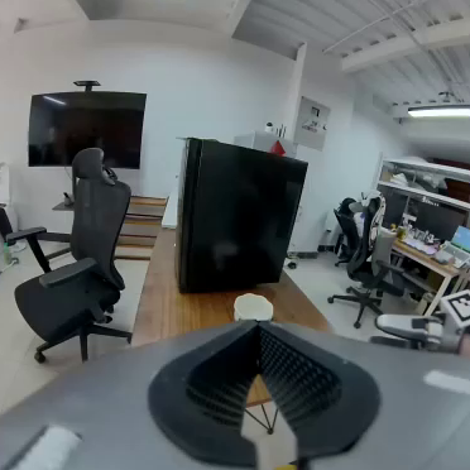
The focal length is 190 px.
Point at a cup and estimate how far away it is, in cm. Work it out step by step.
Pixel: (253, 307)
Edges: (234, 307), (272, 307)
Size in pixels = 272 - 234 = 38 px
True size ≈ 10.6 cm
Distance from the camera = focal length × true size / size in pixels = 190 × 10.6 / 38 = 53.0 cm
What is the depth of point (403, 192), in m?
2.845
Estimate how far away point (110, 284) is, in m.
0.898
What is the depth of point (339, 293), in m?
2.032
